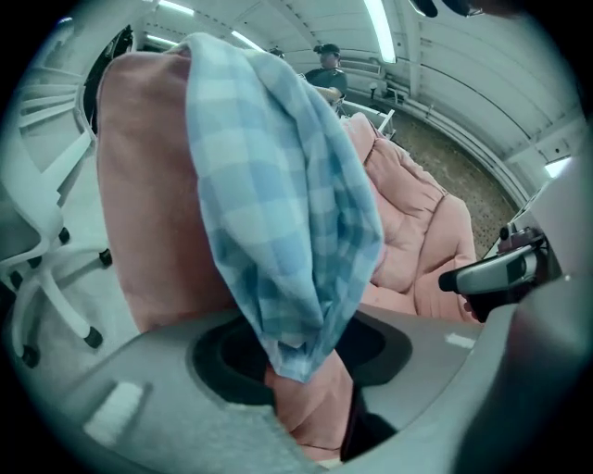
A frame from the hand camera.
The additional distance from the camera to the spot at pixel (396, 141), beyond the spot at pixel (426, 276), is 67.3 inches.
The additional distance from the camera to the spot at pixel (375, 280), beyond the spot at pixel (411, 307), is 3.6 inches.
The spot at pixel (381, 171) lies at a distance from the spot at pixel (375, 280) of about 14.8 inches.
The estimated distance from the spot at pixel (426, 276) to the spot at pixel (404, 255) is 3.9 inches.
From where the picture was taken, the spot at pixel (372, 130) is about 17.7 inches away.
